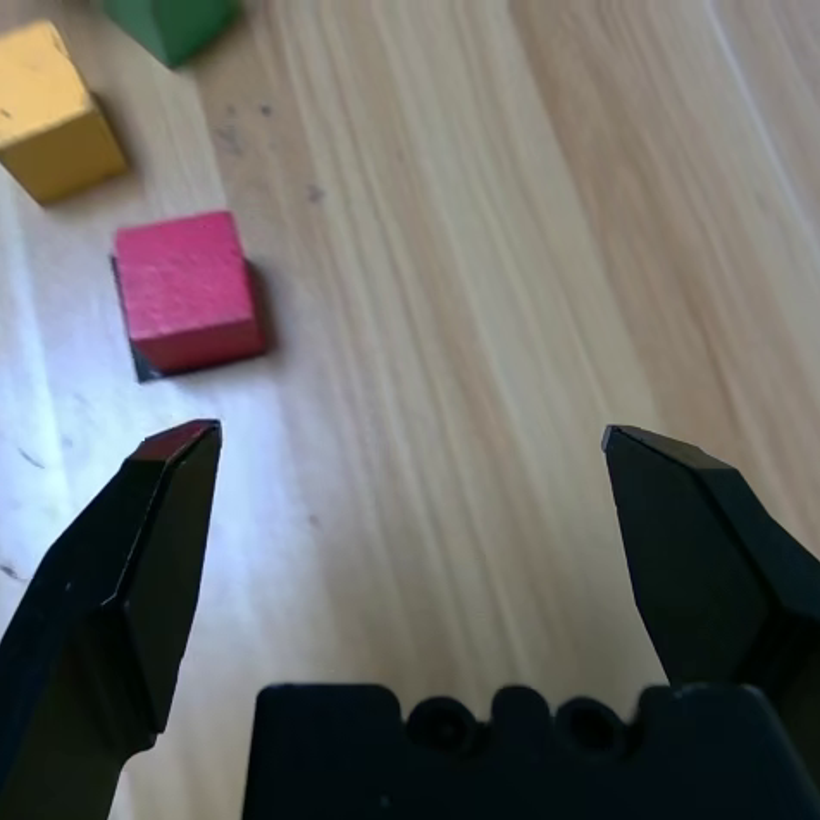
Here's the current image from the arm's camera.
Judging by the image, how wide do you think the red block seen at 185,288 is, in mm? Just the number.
43

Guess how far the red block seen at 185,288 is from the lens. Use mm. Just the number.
219

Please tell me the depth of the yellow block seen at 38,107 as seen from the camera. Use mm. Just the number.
232

